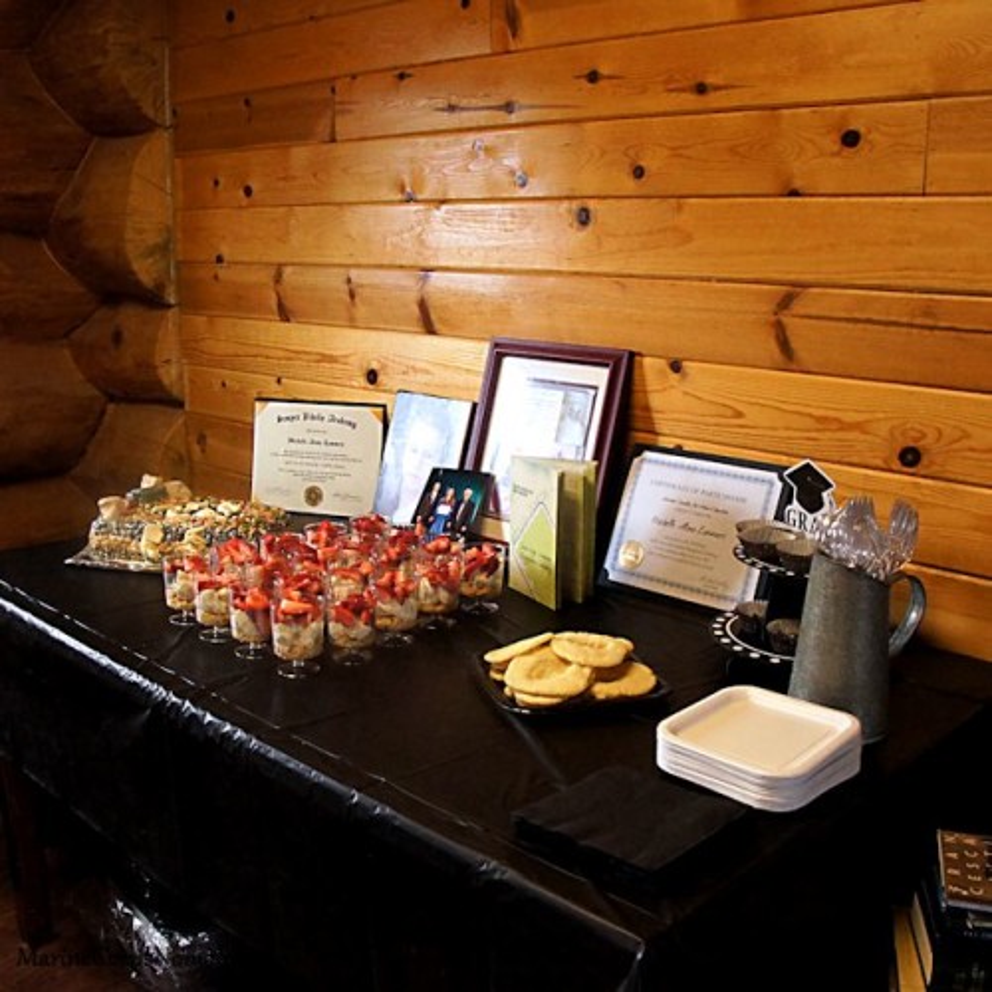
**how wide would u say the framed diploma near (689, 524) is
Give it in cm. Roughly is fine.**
Around 28 centimetres

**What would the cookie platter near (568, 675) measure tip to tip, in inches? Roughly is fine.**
Around 9 inches

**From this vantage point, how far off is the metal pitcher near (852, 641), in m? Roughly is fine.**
Around 2.01 metres

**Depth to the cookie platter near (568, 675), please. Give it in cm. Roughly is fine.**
Around 210 centimetres

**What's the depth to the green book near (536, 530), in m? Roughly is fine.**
Around 2.51 metres

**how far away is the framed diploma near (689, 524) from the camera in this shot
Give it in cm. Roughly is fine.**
Around 251 centimetres

